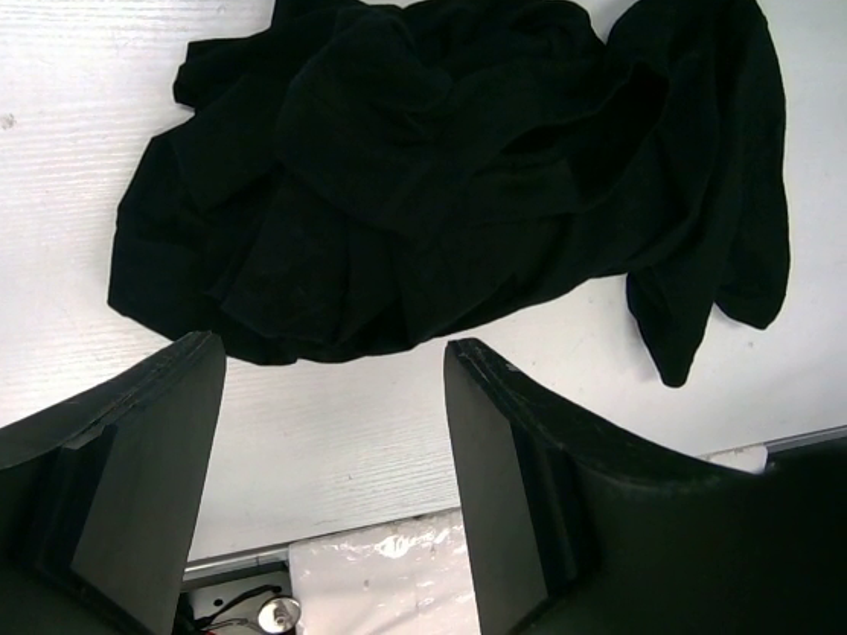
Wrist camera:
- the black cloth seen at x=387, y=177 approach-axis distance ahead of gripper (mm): 101
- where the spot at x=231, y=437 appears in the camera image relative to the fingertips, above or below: below
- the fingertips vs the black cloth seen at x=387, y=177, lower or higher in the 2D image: lower
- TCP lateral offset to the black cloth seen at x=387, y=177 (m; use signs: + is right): 0.019
